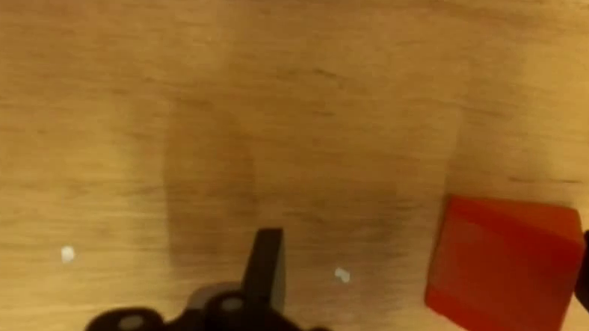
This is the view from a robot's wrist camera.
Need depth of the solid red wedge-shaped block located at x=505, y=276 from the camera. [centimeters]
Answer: 15.6 cm
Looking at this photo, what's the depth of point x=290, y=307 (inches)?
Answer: 7.0 in
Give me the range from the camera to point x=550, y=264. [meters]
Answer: 0.147 m
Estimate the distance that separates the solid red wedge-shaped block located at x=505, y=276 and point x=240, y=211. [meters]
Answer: 0.082 m
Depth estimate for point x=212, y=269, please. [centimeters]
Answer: 17.1 cm
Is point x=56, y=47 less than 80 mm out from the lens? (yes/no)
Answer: no
